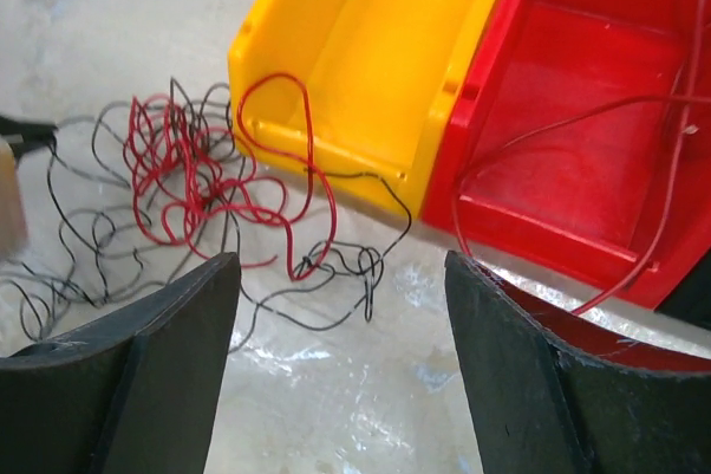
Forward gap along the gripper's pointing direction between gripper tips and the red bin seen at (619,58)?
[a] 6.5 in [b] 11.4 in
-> a
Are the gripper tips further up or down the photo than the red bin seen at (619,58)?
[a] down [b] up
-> a
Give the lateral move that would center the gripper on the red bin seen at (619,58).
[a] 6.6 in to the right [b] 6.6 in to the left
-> a
